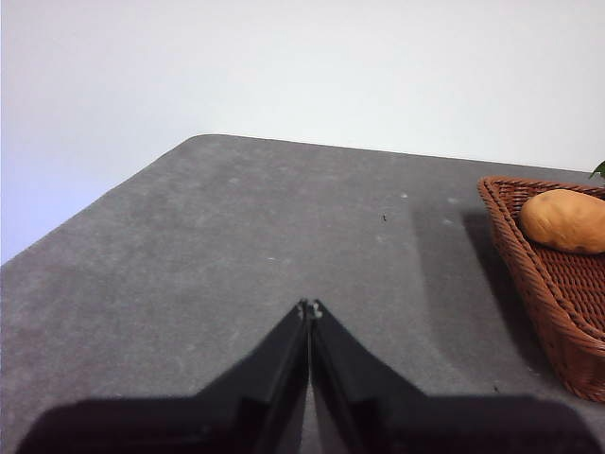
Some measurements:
- Please tell me the depth of pixel column 44, row 50 as seen from the camera. Give it in mm. Don't use digits.
- seven hundred fifty-one millimetres
- Tell me the distance between the camera and pixel column 196, row 411. Give it in mm. Don't use digits.
- fifty-five millimetres
- Roughly how much farther back than pixel column 180, row 256 is pixel column 328, row 119 in mm? Don't use digits.
- three hundred forty millimetres
- Between pixel column 322, row 39 and pixel column 328, row 119, what's the distance in mm? Don't use digits.
- one hundred twenty-seven millimetres
- Depth comparison between pixel column 461, row 362 and pixel column 322, row 39: which is farther?
- pixel column 322, row 39
